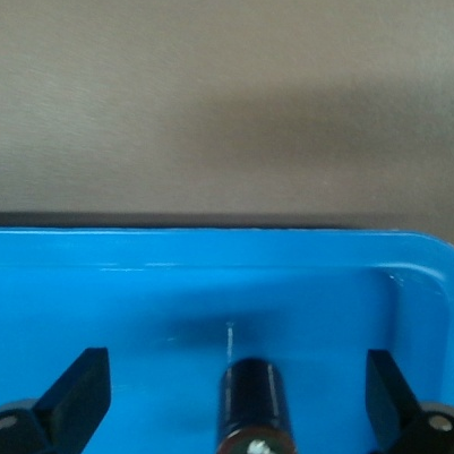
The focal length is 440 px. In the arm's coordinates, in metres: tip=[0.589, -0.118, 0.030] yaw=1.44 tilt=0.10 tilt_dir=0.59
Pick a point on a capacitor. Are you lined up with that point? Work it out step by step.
Capacitor: pixel (256, 413)
Where the gripper would land: (237, 337)
Offset right in the picture ≈ 0.006 m
Offset up in the picture ≈ -0.010 m
Picture right, in the arm's axes = (cos(yaw), sin(yaw)) = (cos(1.44), sin(1.44)) = (0.130, 0.991)
Picture up, in the arm's axes = (-sin(yaw), cos(yaw)) = (-0.991, 0.130)
Move = offset right × picture right + offset up × picture up = 0.006 × (0.130, 0.991) + (-0.010) × (-0.991, 0.130) = (0.011, 0.005) m
Target = tip + move = (0.589, -0.118) + (0.011, 0.005) = (0.600, -0.113) m
Length of the move = √(0.011² + 0.005²) = 0.012 m
Lined up (within 0.02 m)? 0.012 < 0.02, so yes
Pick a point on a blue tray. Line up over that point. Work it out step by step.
Blue tray: pixel (35, 306)
Where the gripper would land: (237, 337)
Offset right in the picture ≈ -0.085 m
Offset up in the picture ≈ 0.019 m
Picture right, in the arm's axes = (cos(yaw), sin(yaw)) = (cos(1.44), sin(1.44)) = (0.130, 0.991)
Picture up, in the arm's axes = (-sin(yaw), cos(yaw)) = (-0.991, 0.130)
Move = offset right × picture right + offset up × picture up = -0.085 × (0.130, 0.991) + 0.019 × (-0.991, 0.130) = (-0.030, -0.082) m
Target = tip + move = (0.589, -0.118) + (-0.030, -0.082) = (0.559, -0.200) m
Length of the move = √((-0.030)² + (-0.082)²) = 0.087 m
Lined up to begin with (within 0.02 m)? 0.087 ≥ 0.02, so no
